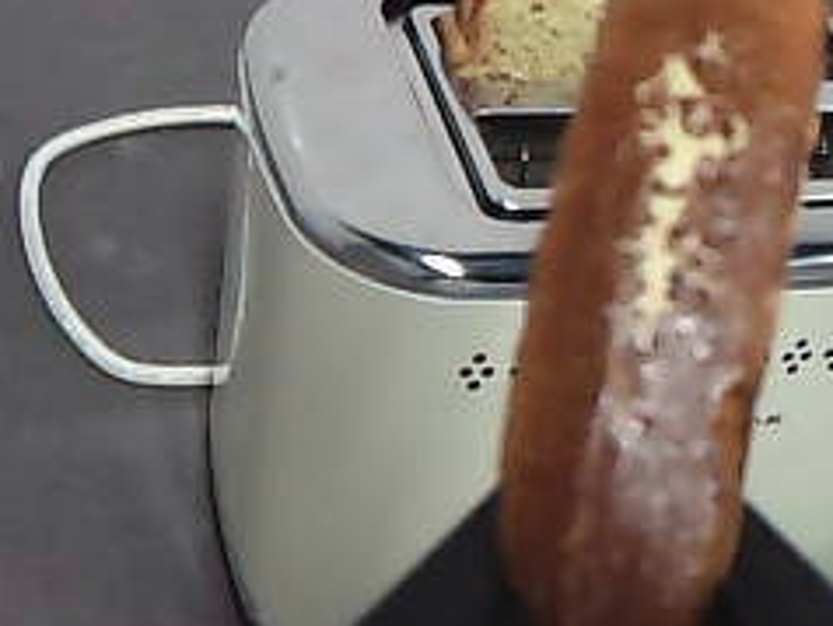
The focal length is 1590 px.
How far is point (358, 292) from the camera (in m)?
0.399
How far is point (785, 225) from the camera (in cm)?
10.0
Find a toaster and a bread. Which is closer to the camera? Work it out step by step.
Toaster: at (386, 222), depth ≈ 40.2 cm
Bread: at (659, 274), depth ≈ 9.7 cm
Depths: 9.7 < 40.2
Answer: bread
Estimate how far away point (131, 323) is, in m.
0.619
